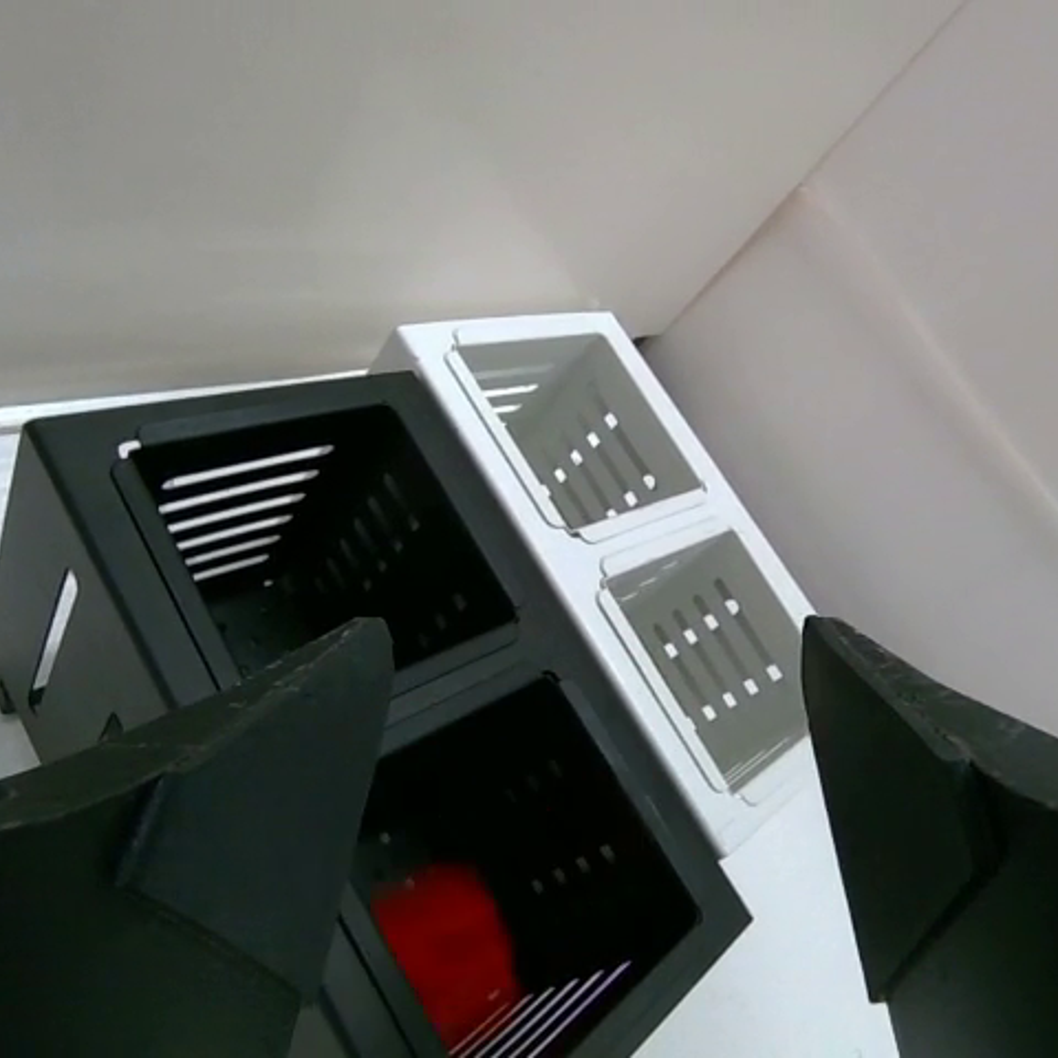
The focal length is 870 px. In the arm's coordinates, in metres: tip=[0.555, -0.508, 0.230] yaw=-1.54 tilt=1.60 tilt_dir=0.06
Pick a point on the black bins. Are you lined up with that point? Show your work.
Black bins: pixel (100, 452)
Going straight down, the gripper lands at: (412, 790)
Gap right in the image ≈ -0.087 m
Gap up in the image ≈ 0.056 m
Image right, in the arm's axes = (cos(yaw), sin(yaw)) = (cos(-1.54), sin(-1.54)) = (0.031, -1.000)
Image up, in the arm's axes = (-sin(yaw), cos(yaw)) = (1.000, 0.031)
Move = gap right * image right + gap up * image up = -0.087 * (0.031, -1.000) + 0.056 * (1.000, 0.031) = (0.053, 0.089) m
Target = tip + move = (0.555, -0.508) + (0.053, 0.089) = (0.608, -0.419) m
Distance to move = sqrt(0.053^2 + 0.089^2) = 0.104 m
Lined up (within 0.02 m)? 0.104 >= 0.02, so no
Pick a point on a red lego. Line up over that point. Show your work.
Red lego: pixel (448, 931)
Going straight down, the gripper lands at: (412, 790)
Gap right in the image ≈ 0.048 m
Gap up in the image ≈ -0.001 m
Image right, in the arm's axes = (cos(yaw), sin(yaw)) = (cos(-1.54), sin(-1.54)) = (0.031, -1.000)
Image up, in the arm's axes = (-sin(yaw), cos(yaw)) = (1.000, 0.031)
Move = gap right * image right + gap up * image up = 0.048 * (0.031, -1.000) + (-0.001) * (1.000, 0.031) = (0.000, -0.048) m
Target = tip + move = (0.555, -0.508) + (0.000, -0.048) = (0.555, -0.556) m
Distance to move = sqrt(0.000^2 + (-0.048)^2) = 0.048 m
Lined up before the move (within 0.02 m)? 0.048 >= 0.02, so no
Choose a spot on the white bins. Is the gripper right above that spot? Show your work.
White bins: pixel (424, 353)
Going straight down, the gripper lands at: (412, 790)
Gap right in the image ≈ -0.023 m
Gap up in the image ≈ 0.138 m
Image right, in the arm's axes = (cos(yaw), sin(yaw)) = (cos(-1.54), sin(-1.54)) = (0.031, -1.000)
Image up, in the arm's axes = (-sin(yaw), cos(yaw)) = (1.000, 0.031)
Move = gap right * image right + gap up * image up = -0.023 * (0.031, -1.000) + 0.138 * (1.000, 0.031) = (0.137, 0.027) m
Target = tip + move = (0.555, -0.508) + (0.137, 0.027) = (0.692, -0.481) m
Distance to move = sqrt(0.137^2 + 0.027^2) = 0.140 m
Lined up (within 0.02 m)? 0.140 >= 0.02, so no
